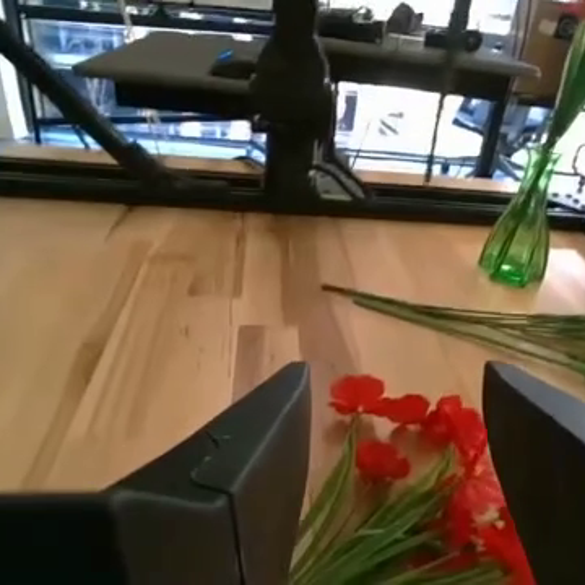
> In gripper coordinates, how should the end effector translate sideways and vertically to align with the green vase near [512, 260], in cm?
right 14 cm; down 9 cm
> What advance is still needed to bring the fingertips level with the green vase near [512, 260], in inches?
15 in
